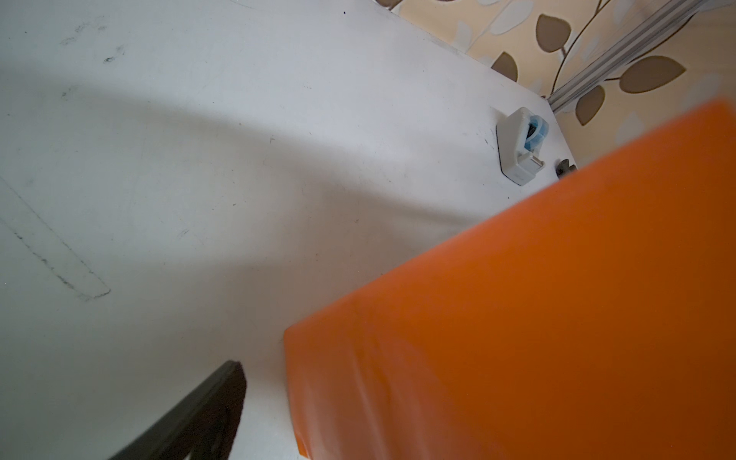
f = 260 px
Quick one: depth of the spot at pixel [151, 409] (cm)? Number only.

14.3

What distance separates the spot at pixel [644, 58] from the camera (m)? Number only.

0.555

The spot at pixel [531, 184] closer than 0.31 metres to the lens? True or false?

False

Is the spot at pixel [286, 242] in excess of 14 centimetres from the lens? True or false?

True

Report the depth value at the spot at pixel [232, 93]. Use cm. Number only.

23.9

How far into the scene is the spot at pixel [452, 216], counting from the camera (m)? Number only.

0.319

